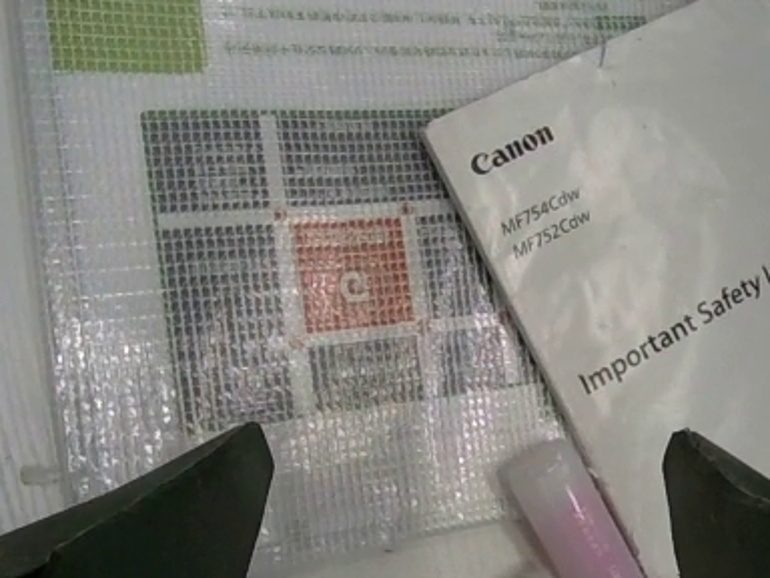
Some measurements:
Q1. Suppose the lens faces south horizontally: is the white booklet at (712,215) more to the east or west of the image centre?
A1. west

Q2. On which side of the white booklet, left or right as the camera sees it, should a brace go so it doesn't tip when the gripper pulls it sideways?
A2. left

